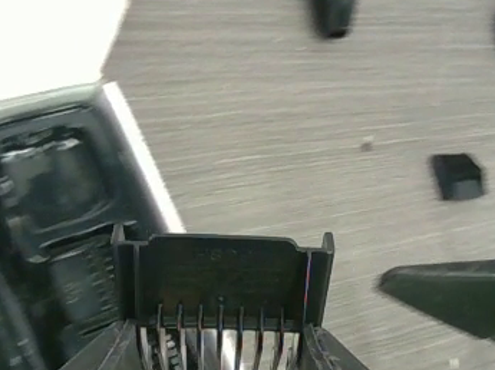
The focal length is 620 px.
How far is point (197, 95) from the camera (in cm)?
44.7
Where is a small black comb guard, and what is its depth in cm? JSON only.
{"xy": [233, 286], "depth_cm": 14.3}
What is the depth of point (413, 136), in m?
0.54
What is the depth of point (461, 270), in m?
0.22
